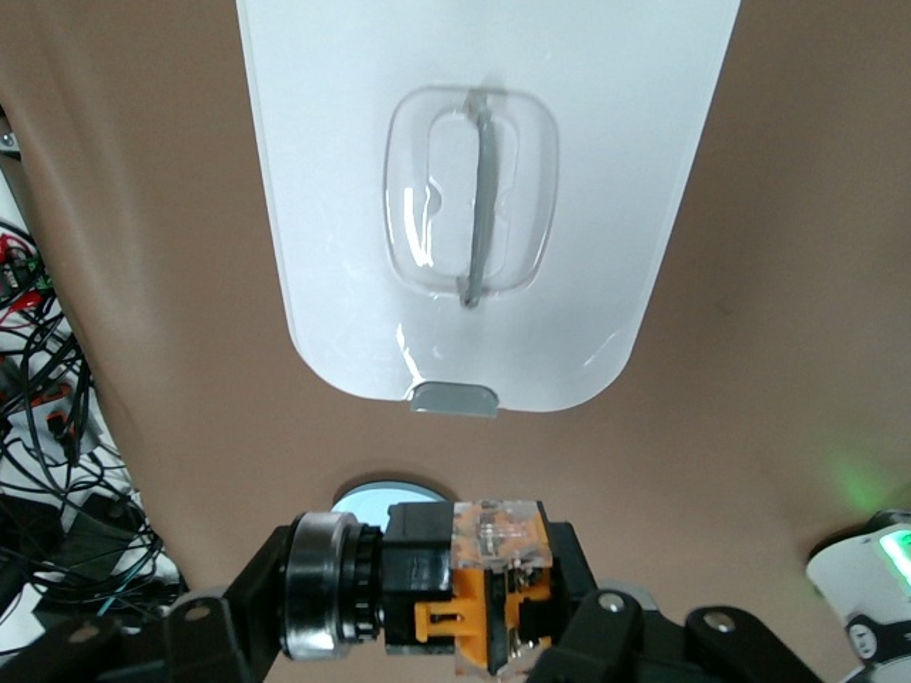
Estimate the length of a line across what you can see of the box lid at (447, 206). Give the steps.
Actual size ≈ 24.2 cm
Opposite edges: (268, 206), (679, 206)
Apparent size = 679 − 268 = 411 px
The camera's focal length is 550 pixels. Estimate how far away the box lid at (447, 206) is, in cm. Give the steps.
Distance from the camera = focal length × actual size / apparent size = 550 × 24.2 / 411 = 32.4 cm
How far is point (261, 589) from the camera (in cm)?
12.3
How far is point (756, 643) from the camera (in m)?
0.096
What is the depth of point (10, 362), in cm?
61.6
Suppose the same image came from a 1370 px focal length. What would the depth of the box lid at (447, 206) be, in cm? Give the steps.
Distance from the camera = focal length × actual size / apparent size = 1370 × 24.2 / 411 = 80.7 cm
